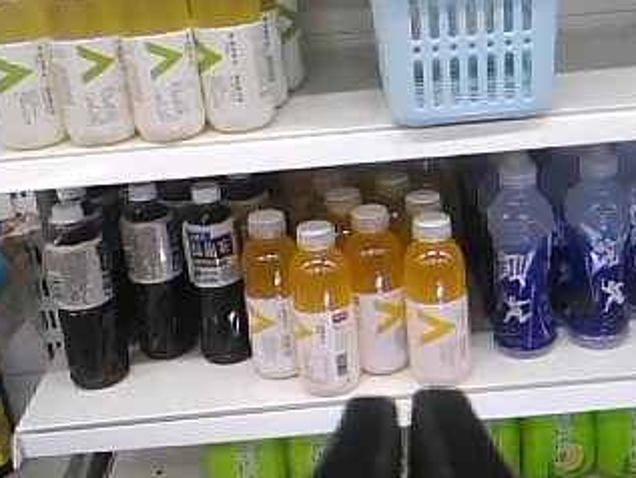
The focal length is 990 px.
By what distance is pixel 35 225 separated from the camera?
1.331m

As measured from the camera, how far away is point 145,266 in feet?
3.723

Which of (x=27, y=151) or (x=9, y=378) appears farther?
(x=9, y=378)

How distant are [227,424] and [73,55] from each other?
412mm

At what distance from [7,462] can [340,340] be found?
24.65 inches

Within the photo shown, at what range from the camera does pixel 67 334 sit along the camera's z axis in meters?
1.118

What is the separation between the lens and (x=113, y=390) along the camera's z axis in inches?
44.40

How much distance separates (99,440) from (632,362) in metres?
0.578

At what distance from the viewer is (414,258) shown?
3.317 ft

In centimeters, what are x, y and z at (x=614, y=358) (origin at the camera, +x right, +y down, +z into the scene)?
(32.7, 13.3, 107.3)

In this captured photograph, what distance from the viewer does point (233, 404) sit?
3.534 ft

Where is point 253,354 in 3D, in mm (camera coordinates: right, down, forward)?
(-71, 129, 1113)

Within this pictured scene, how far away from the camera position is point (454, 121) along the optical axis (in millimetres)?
911

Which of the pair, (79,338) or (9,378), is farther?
(9,378)

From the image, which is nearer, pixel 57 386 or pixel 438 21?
pixel 438 21

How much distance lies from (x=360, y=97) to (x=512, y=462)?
1.762 ft

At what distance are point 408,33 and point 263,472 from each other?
62.3cm

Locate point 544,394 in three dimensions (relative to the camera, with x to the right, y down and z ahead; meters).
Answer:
(0.241, 0.166, 1.042)

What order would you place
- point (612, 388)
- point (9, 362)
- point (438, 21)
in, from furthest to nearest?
1. point (9, 362)
2. point (612, 388)
3. point (438, 21)

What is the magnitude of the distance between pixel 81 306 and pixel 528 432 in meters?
0.570

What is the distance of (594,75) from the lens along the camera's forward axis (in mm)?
1027

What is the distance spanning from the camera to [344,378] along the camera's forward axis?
1.053 meters

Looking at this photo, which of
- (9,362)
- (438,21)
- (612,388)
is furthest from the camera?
(9,362)
